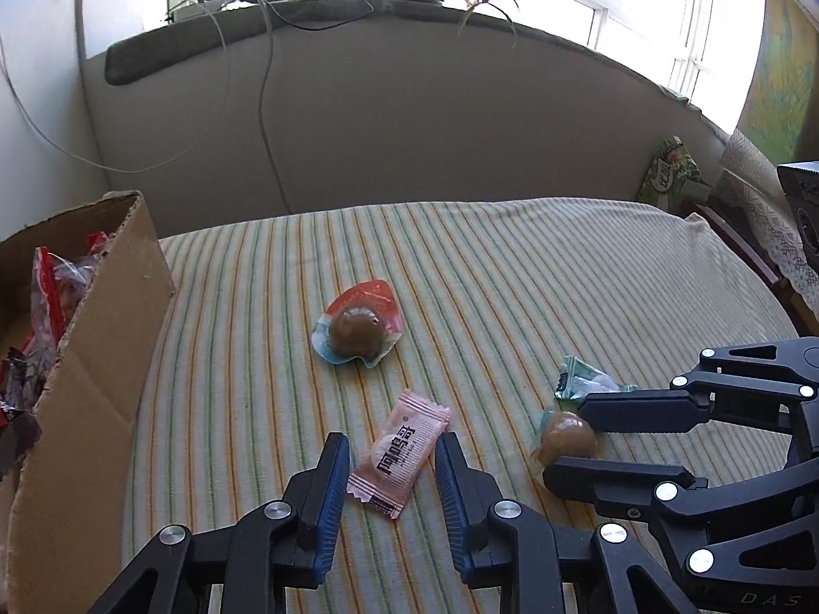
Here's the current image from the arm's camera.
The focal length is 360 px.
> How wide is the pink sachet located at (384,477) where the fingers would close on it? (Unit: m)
About 0.020m.
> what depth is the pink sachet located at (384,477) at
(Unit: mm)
It's 121mm away.
